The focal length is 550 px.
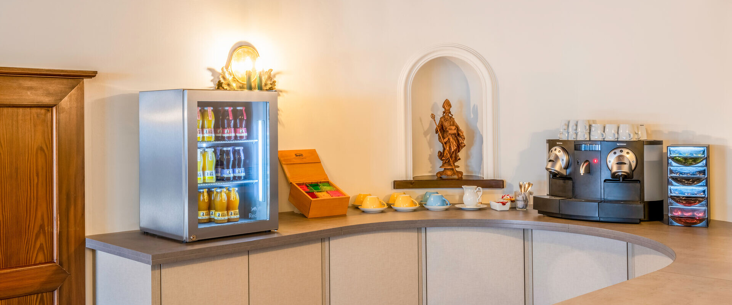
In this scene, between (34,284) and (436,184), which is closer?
(34,284)

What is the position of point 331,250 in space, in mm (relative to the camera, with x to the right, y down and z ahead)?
(-192, 539, 3014)

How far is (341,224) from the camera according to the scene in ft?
10.1

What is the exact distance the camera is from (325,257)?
300cm

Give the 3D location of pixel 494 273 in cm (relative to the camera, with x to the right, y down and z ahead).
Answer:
(76, 72, 324)

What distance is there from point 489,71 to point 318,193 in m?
1.45

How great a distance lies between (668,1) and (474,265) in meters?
1.91

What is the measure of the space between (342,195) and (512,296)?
1.17 meters

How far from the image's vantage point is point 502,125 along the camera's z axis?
376 cm

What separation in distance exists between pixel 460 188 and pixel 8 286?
2.67 metres

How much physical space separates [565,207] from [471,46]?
130 centimetres

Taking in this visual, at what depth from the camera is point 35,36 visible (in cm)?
265

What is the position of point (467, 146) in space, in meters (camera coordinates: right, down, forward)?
(0.75, -0.04, 4.06)

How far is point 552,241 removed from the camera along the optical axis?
310 centimetres

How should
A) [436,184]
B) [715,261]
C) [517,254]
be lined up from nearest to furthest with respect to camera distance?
1. [715,261]
2. [517,254]
3. [436,184]

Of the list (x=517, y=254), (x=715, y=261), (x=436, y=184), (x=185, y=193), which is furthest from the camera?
(x=436, y=184)

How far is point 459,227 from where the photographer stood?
3260 millimetres

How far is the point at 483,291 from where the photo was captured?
128 inches

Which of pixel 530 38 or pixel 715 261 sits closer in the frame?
pixel 715 261

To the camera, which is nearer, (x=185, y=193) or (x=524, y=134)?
(x=185, y=193)

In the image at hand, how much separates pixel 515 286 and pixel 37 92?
2.74 m

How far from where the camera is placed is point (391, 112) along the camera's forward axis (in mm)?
3818

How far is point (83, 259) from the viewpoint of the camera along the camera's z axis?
110 inches
